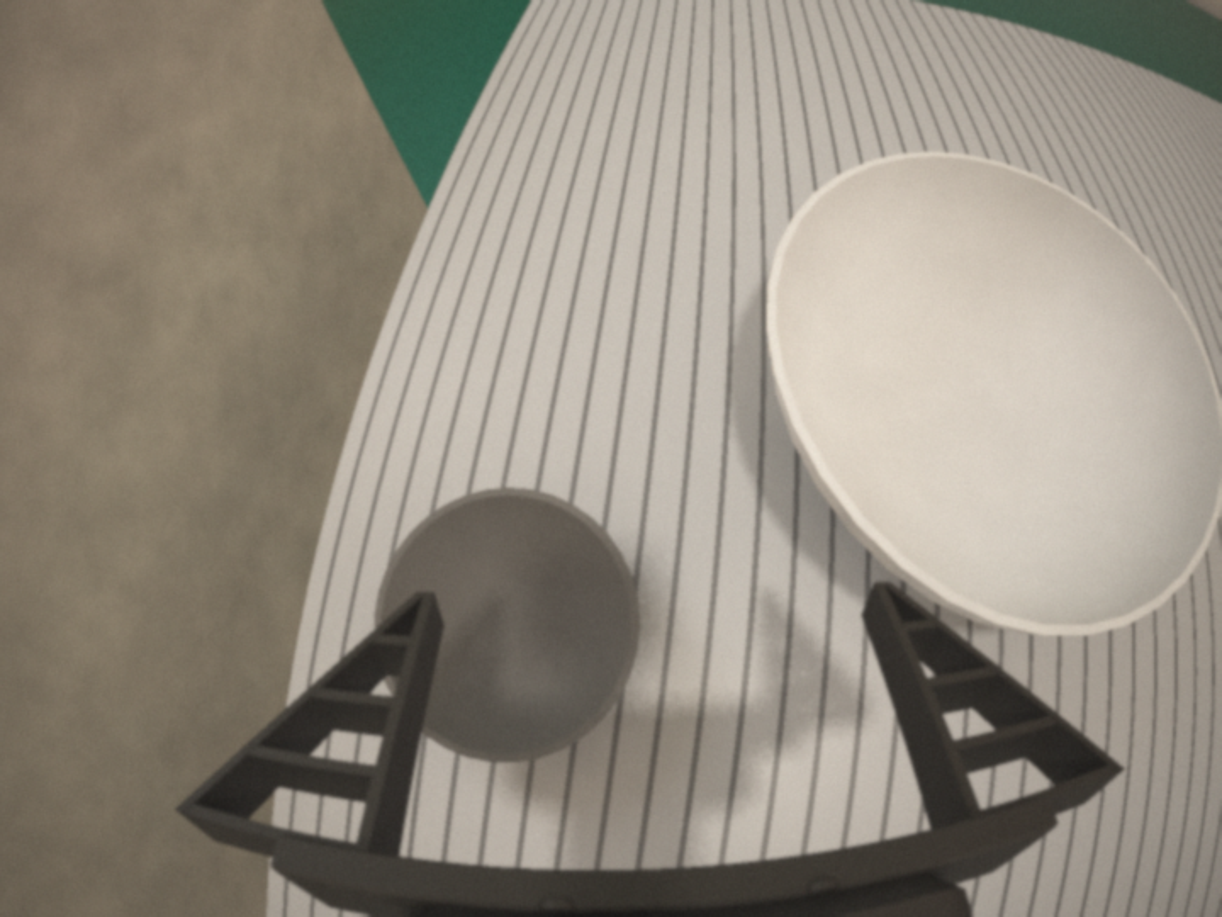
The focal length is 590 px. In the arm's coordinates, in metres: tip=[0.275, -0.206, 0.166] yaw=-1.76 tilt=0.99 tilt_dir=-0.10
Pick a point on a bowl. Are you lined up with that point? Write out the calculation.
Bowl: pixel (518, 622)
Spot straight below the gripper: (674, 644)
Gap right in the image ≈ -0.058 m
Gap up in the image ≈ 0.009 m
Image right, in the arm's axes = (cos(yaw), sin(yaw)) = (cos(-1.76), sin(-1.76)) = (-0.188, -0.982)
Image up, in the arm's axes = (-sin(yaw), cos(yaw)) = (0.982, -0.188)
Move = gap right × image right + gap up × image up = -0.058 × (-0.188, -0.982) + 0.009 × (0.982, -0.188) = (0.020, 0.055) m
Goal = tip + move = (0.275, -0.206) + (0.020, 0.055) = (0.295, -0.151) m
Distance to move = √(0.020² + 0.055²) = 0.059 m
Lined up (within 0.02 m)? 0.059 ≥ 0.02, so no
